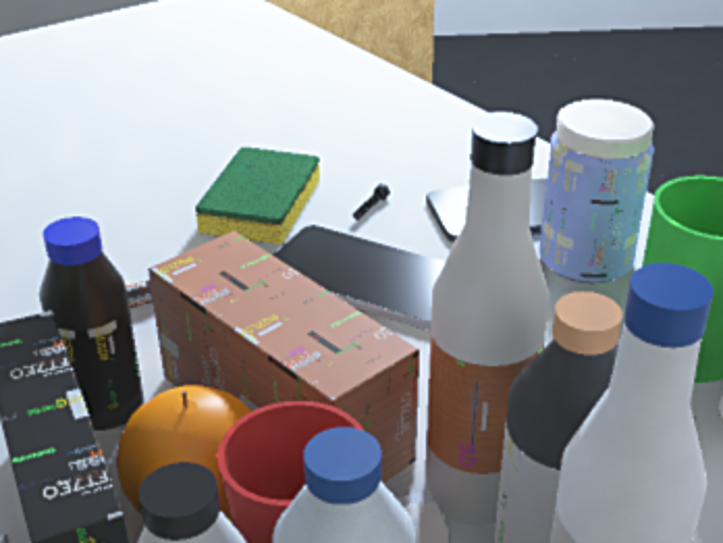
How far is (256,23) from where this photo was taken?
3.972 ft

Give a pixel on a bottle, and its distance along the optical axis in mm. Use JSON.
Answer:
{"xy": [483, 323], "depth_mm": 507}

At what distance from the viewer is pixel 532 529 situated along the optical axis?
50.4 cm

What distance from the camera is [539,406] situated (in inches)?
18.62

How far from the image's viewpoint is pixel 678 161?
2736 millimetres

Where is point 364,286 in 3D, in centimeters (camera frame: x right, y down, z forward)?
(0.3, 1.1, 76.6)

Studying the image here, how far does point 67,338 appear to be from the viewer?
615 millimetres

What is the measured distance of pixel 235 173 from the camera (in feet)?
2.857

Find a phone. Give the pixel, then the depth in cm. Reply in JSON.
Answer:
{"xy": [366, 273], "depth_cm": 77.9}

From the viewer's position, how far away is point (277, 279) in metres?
0.635

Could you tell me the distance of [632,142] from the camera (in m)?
0.715

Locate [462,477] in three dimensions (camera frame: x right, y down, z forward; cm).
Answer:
(5.5, 11.2, 56.6)
